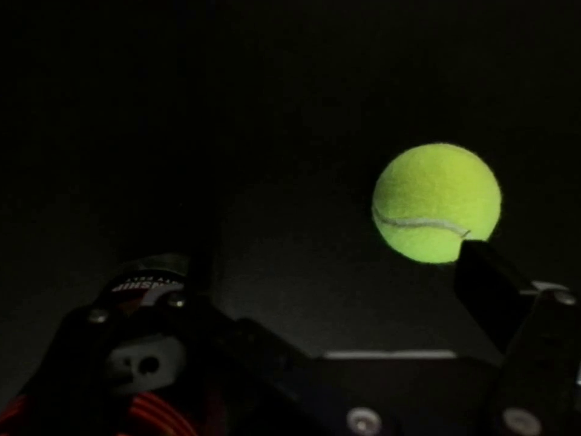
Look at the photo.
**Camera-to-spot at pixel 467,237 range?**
It's 23.8 cm away.

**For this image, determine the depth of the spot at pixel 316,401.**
I'd estimate 7.3 cm.

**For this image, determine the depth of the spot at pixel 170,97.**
The spot at pixel 170,97 sits about 26.8 cm away.

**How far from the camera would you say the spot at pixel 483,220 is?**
24.0 cm or so.

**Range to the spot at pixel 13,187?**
Roughly 26.3 cm from the viewpoint.

